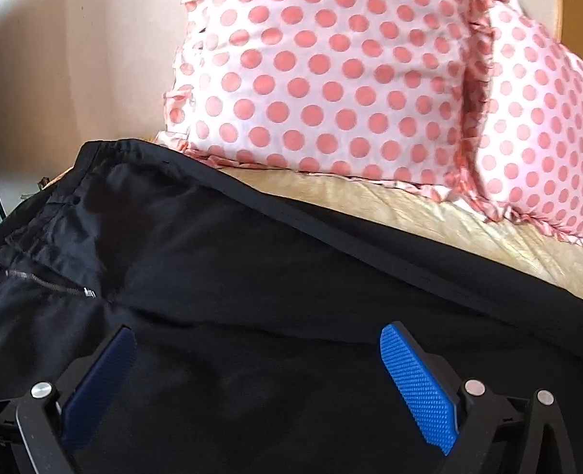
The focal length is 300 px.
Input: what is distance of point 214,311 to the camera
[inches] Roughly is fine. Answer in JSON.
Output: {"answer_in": 7}
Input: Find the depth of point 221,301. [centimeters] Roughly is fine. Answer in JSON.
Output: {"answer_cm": 20}
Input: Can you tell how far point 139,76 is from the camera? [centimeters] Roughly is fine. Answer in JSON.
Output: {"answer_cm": 44}
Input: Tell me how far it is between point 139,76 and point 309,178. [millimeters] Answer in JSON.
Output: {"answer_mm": 381}
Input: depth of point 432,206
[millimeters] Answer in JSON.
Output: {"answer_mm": 383}
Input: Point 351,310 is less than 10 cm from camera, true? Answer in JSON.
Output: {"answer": false}
